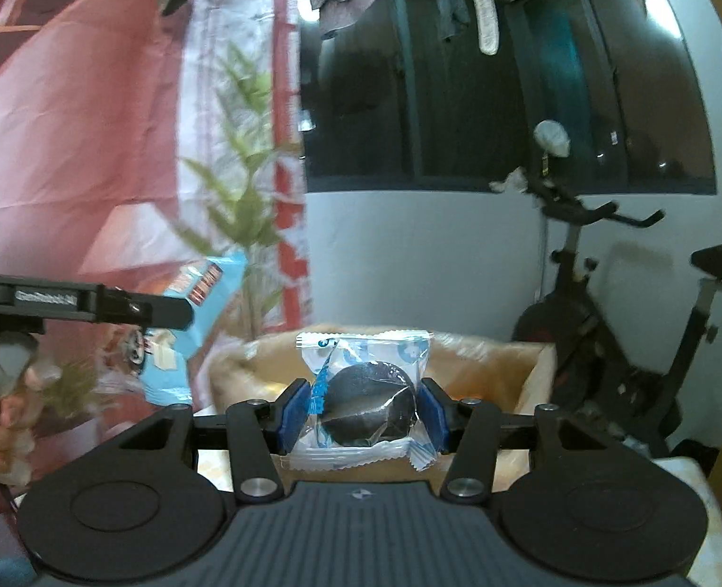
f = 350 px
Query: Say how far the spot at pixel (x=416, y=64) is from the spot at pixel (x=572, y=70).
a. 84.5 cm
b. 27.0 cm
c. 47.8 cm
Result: a
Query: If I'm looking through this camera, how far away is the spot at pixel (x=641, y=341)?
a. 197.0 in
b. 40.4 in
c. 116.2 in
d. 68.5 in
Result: b
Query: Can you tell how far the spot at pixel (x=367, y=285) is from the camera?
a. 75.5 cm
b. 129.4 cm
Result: b
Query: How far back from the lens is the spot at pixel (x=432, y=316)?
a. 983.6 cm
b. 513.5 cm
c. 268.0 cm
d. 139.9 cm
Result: d
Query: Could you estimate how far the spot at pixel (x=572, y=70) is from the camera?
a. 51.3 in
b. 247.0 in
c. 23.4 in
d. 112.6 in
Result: a
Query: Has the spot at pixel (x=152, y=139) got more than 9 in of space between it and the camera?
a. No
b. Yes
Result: b
